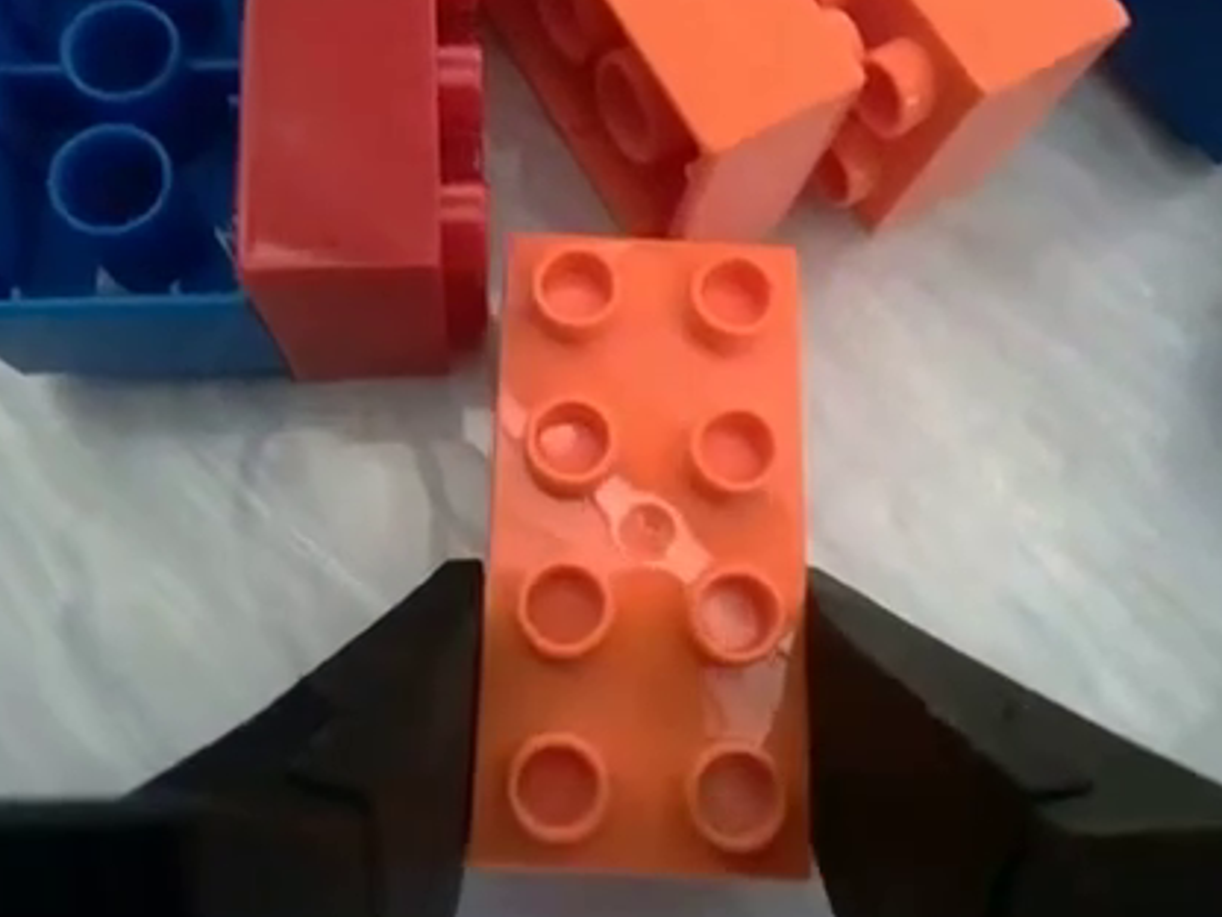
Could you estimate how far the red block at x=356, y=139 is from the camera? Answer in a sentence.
Measured from the camera, the red block at x=356, y=139 is 8.9 cm away.
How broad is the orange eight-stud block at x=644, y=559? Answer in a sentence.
The width across the orange eight-stud block at x=644, y=559 works out to 3.0 cm.
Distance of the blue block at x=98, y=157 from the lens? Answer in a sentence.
Looking through the camera, the blue block at x=98, y=157 is about 10.0 cm away.
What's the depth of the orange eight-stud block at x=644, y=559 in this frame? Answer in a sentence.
Along the camera's viewing axis, the orange eight-stud block at x=644, y=559 is 9.3 cm out.
